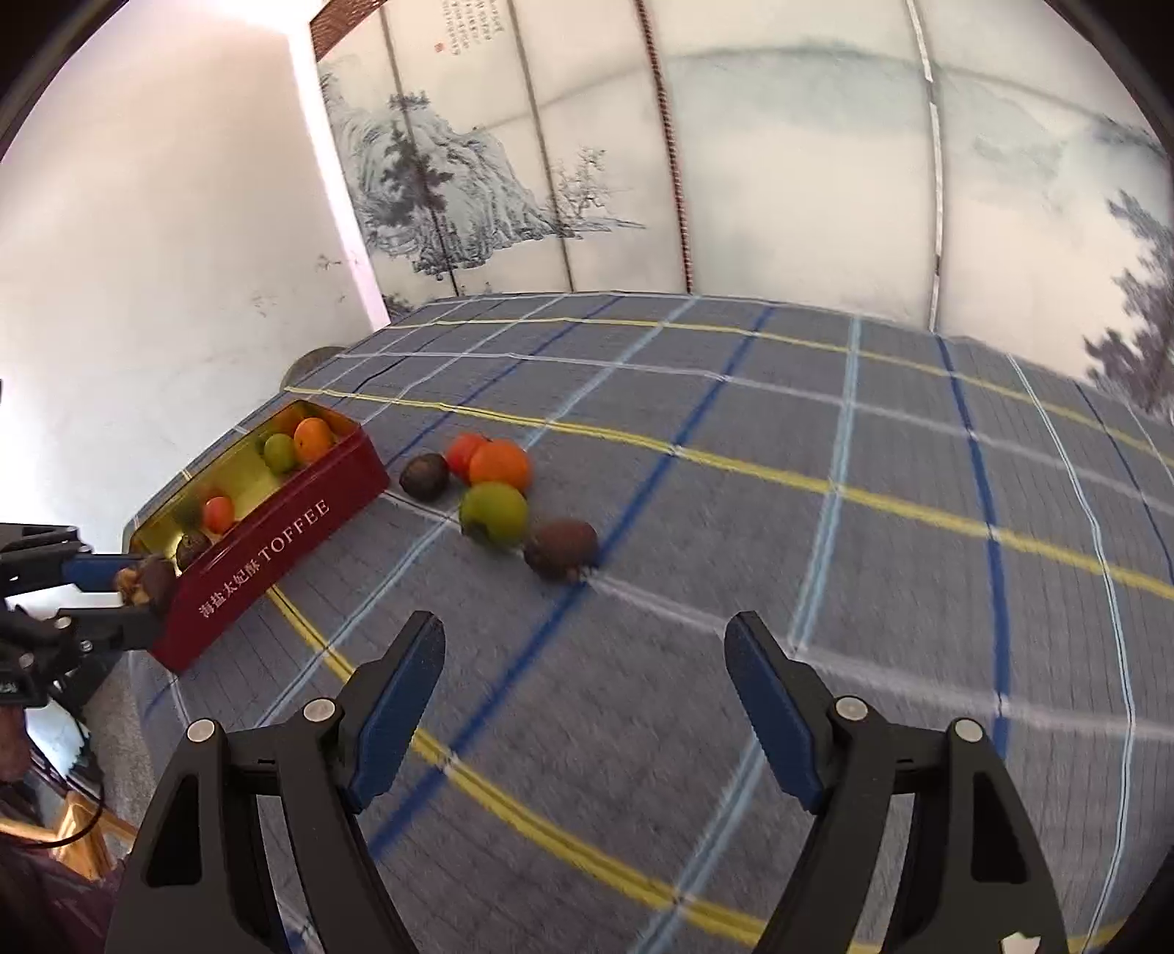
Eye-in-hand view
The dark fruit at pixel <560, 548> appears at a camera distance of 8 inches.
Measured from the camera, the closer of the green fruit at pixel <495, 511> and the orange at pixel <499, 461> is the green fruit.
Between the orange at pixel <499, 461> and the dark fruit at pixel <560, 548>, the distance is 3 inches.
